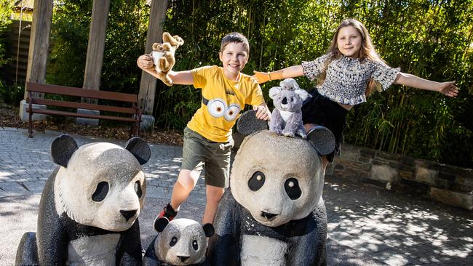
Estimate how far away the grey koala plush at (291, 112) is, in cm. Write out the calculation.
Endpoints: (289, 78), (289, 136)
Real size ≈ 27.2 cm
Size in the image = 136 - 78 = 58 px
Focal length ≈ 420 px
Depth = focal length · real size / size in the image = 420 · 27.2 / 58 = 197.0 cm
